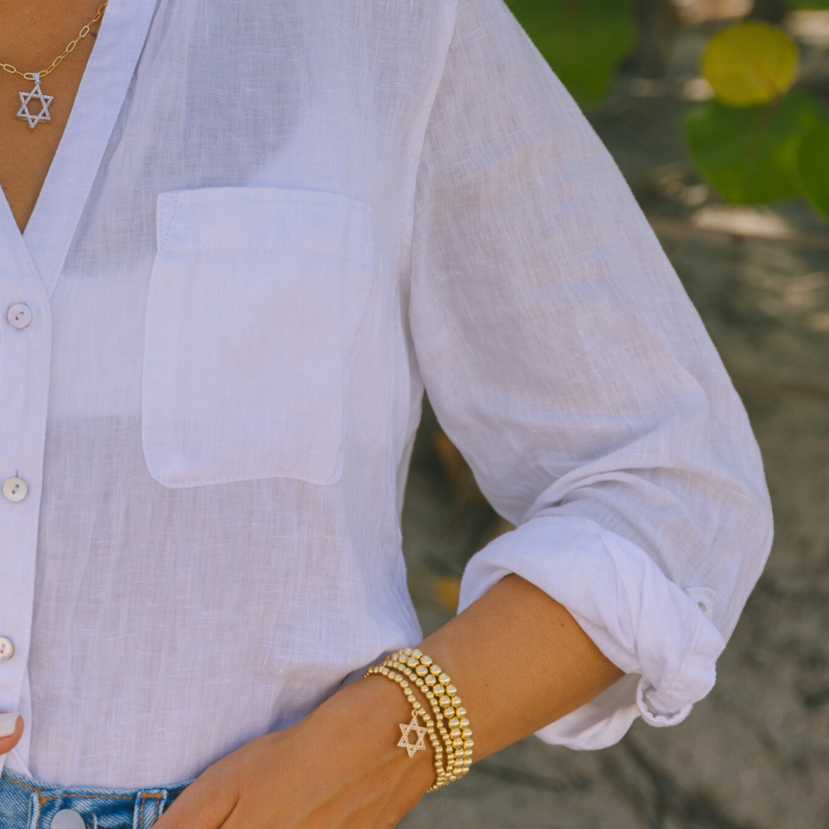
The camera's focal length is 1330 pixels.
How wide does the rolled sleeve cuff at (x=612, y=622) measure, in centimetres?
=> 11
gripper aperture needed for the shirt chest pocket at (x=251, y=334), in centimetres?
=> 9
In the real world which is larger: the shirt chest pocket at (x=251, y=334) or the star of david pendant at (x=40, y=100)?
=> shirt chest pocket
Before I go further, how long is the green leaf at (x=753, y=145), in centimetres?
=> 12
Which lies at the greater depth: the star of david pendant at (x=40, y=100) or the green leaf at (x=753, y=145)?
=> green leaf
